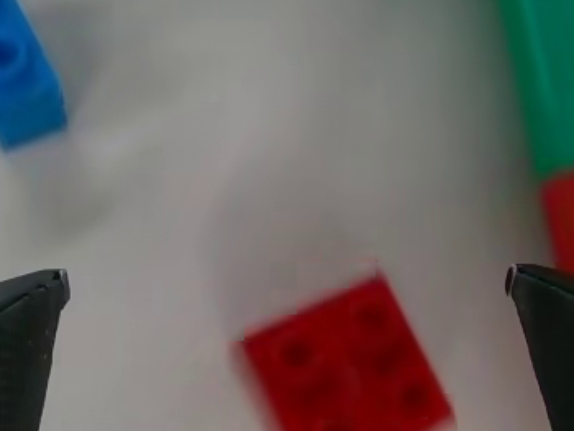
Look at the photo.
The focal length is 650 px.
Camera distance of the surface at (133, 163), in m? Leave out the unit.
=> 0.15
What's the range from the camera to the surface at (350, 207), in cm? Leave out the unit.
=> 15
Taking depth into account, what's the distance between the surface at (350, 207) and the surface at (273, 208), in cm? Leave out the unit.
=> 2
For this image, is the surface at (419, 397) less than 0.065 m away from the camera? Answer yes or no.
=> no
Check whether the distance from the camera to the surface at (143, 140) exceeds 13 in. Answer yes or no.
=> no
